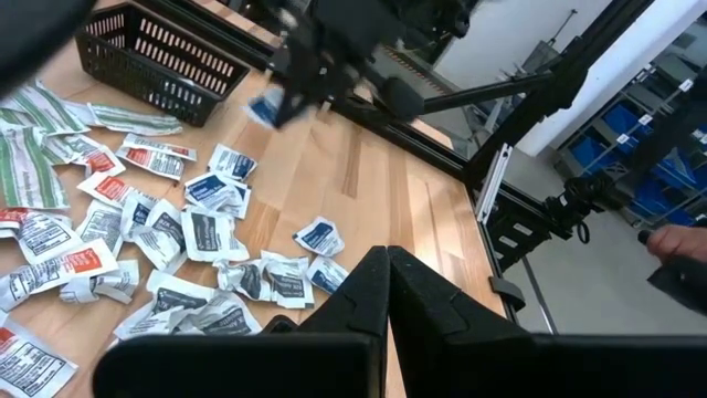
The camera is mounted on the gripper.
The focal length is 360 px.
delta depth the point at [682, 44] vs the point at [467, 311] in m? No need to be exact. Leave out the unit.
3.2
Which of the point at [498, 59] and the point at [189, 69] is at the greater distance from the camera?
point at [498, 59]
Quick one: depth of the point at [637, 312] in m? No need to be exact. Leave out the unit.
2.8
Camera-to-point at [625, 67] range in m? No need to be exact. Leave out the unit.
3.1
